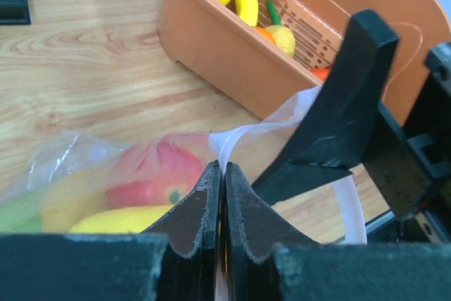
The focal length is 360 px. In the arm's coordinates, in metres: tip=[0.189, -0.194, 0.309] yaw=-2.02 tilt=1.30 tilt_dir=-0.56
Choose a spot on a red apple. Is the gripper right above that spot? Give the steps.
Red apple: pixel (158, 189)
Spot straight below the gripper: (123, 235)
Error right in the image ≈ -0.005 m, after correcting for the viewing angle (in raw pixels, the point is right of the landing spot)
Error up in the image ≈ 0.013 m
Image right, in the arm's axes = (cos(yaw), sin(yaw)) = (cos(-2.02), sin(-2.02)) = (-0.434, -0.901)
Image up, in the arm's axes = (-sin(yaw), cos(yaw)) = (0.901, -0.434)
Move = error right × image right + error up × image up = -0.005 × (-0.434, -0.901) + 0.013 × (0.901, -0.434) = (0.014, -0.001) m
Target = tip + move = (0.189, -0.194) + (0.014, -0.001) = (0.203, -0.195) m
Length of the move = √(0.014² + (-0.001)²) = 0.014 m
Lined up (within 0.02 m)? 0.014 < 0.02, so yes
